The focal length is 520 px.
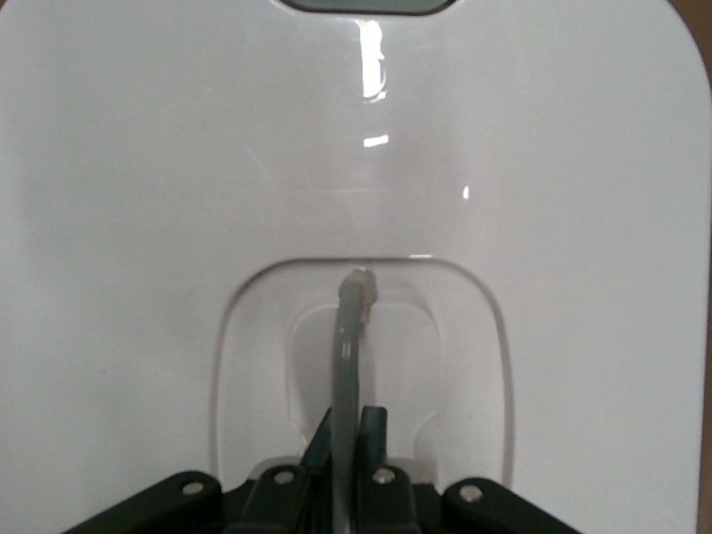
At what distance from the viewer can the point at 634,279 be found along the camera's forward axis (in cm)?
16.1

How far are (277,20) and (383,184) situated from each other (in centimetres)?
5.6

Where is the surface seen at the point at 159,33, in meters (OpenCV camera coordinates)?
(-0.056, -0.067, 0.151)

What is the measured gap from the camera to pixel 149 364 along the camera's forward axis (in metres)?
0.164

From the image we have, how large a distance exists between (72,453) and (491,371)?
0.134 meters

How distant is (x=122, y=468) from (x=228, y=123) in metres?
0.113

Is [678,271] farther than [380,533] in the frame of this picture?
Yes

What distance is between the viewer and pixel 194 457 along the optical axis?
169mm

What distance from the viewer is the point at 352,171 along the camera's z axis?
0.156 metres

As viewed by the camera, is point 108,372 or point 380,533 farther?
point 108,372

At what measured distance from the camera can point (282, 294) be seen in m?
0.162

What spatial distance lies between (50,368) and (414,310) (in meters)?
0.113

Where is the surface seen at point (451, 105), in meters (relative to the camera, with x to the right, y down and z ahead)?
(0.029, -0.048, 0.154)

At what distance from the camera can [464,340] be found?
0.164 metres

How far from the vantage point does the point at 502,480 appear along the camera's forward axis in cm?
16.7

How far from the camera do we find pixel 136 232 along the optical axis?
0.158 m

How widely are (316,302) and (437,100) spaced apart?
7.1cm

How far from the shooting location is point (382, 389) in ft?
0.541

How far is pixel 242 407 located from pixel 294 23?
117 millimetres

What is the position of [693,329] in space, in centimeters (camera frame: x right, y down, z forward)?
(11.1, 2.1, 16.5)

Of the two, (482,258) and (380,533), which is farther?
(482,258)
